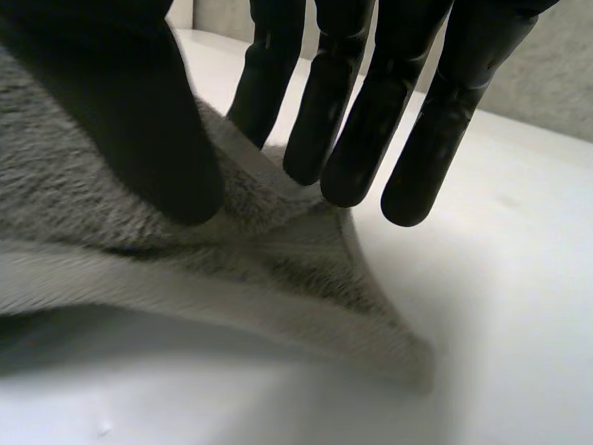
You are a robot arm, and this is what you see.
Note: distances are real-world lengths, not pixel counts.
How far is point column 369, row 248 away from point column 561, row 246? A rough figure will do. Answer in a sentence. distance from point column 369, row 248 to point column 561, row 246 is roughly 5in
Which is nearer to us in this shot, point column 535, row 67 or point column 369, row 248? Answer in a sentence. Looking at point column 535, row 67 and point column 369, row 248, the camera sits closer to point column 369, row 248.
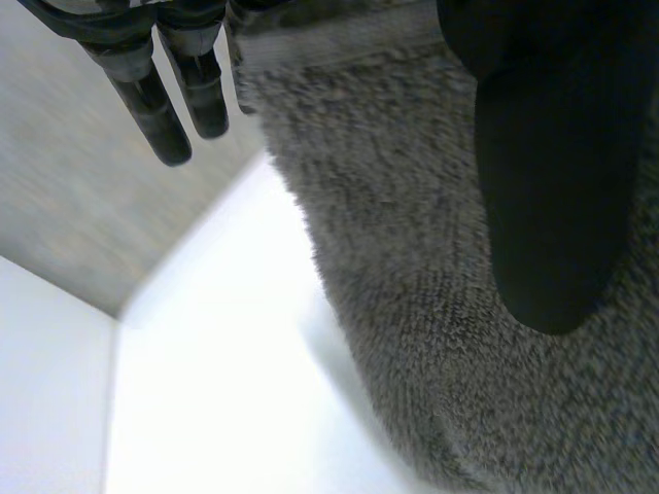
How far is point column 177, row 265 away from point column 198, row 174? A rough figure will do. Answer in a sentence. distance from point column 177, row 265 to point column 198, row 174 is roughly 6in
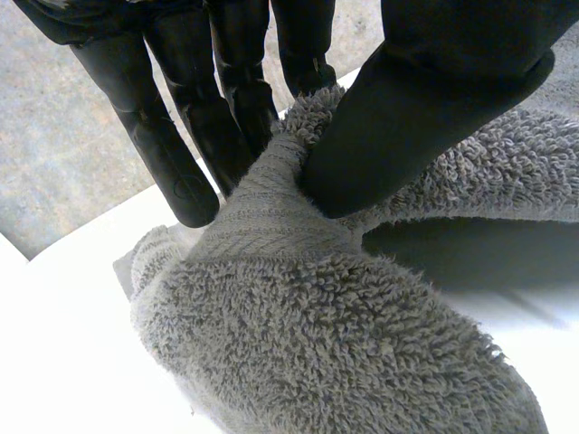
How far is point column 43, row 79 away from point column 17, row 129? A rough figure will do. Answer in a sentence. distance from point column 43, row 79 to point column 17, row 129 is roughly 4in
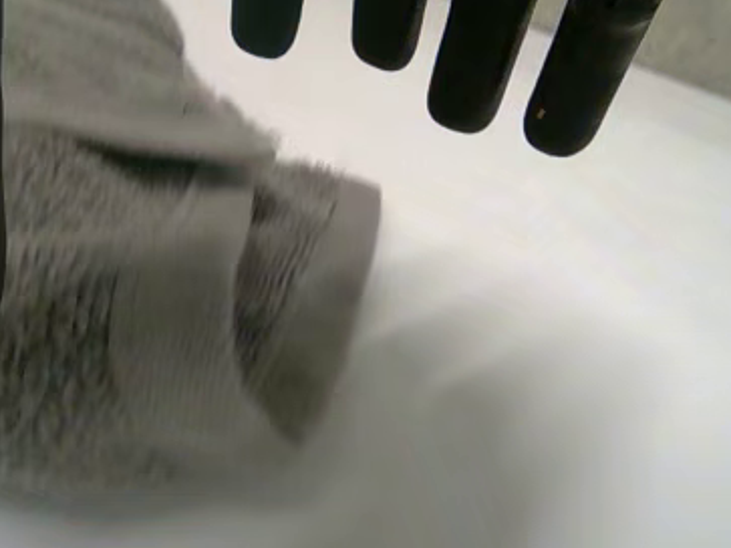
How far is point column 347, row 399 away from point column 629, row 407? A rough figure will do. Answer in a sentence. distance from point column 347, row 399 to point column 629, row 407 is roughly 3in
